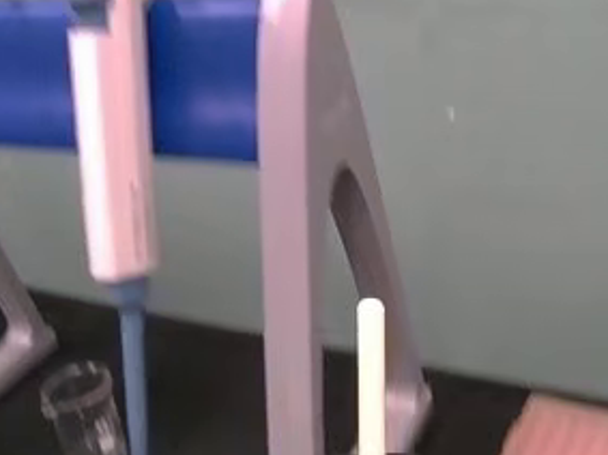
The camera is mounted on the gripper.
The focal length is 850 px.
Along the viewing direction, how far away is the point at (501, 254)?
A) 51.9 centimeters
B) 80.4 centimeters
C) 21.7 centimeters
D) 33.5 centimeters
B
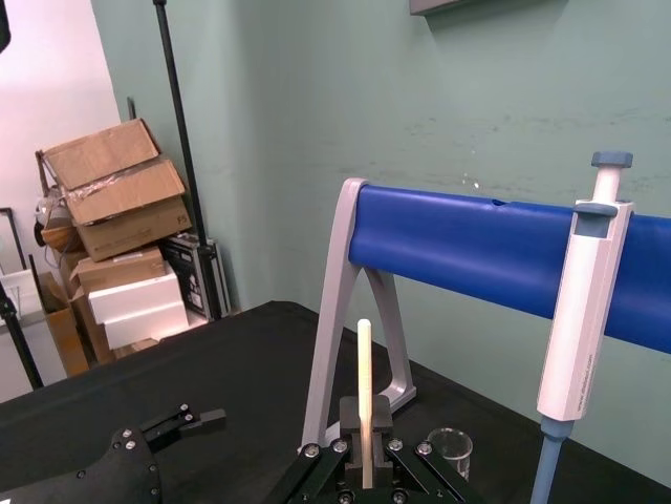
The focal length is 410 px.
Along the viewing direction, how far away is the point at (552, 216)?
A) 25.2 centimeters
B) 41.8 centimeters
A
